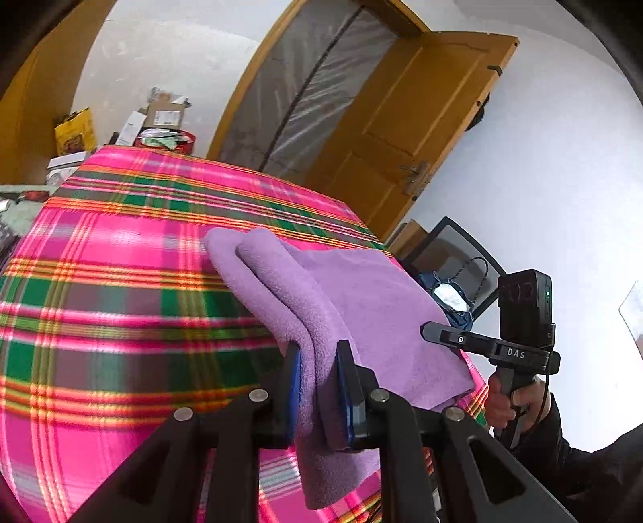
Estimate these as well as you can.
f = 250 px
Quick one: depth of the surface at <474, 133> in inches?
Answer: About 37.1 in.
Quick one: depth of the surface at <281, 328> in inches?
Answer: About 4.9 in.
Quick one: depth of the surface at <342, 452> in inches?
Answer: About 3.8 in.
